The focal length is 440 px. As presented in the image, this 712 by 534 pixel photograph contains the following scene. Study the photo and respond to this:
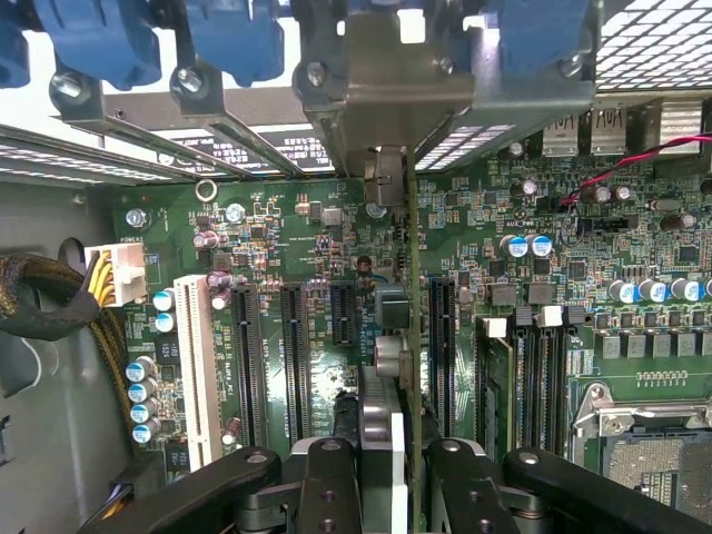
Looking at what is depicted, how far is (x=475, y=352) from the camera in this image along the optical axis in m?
0.186

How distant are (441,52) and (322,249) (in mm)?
120

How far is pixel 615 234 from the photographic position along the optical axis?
0.591 ft

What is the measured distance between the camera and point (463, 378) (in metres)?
0.187

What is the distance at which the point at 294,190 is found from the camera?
0.589 feet

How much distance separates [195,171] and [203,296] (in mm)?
50

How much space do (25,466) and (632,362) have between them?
23.2 cm

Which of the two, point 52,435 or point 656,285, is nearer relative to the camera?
point 52,435

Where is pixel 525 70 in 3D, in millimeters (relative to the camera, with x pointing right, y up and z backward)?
(27, 31, -68)

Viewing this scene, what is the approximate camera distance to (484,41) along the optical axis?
6.8cm

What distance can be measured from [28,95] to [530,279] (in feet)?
0.564

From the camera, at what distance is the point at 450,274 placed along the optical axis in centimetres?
18.3

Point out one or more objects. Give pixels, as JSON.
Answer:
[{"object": "thin green gpu", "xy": [413, 277]}]

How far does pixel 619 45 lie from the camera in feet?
0.327

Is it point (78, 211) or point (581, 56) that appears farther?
point (78, 211)

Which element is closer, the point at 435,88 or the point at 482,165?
the point at 435,88

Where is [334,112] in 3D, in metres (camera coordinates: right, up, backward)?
(-0.004, 0.028, -0.077)

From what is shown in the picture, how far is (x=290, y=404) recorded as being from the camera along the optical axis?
188mm
